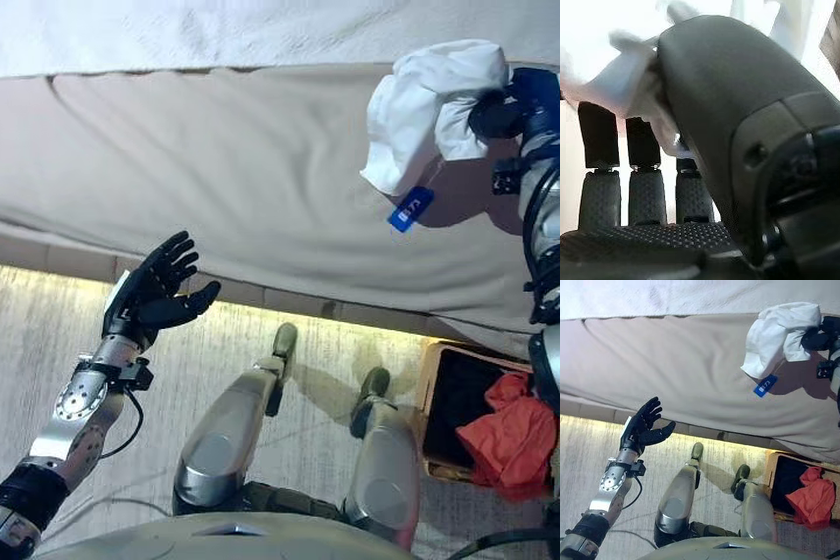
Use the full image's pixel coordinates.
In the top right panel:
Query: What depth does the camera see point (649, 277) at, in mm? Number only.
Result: 54
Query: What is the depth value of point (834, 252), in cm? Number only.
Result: 5
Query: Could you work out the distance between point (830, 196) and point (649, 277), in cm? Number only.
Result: 4
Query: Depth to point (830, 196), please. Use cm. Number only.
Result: 6
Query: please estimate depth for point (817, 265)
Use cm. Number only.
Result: 5
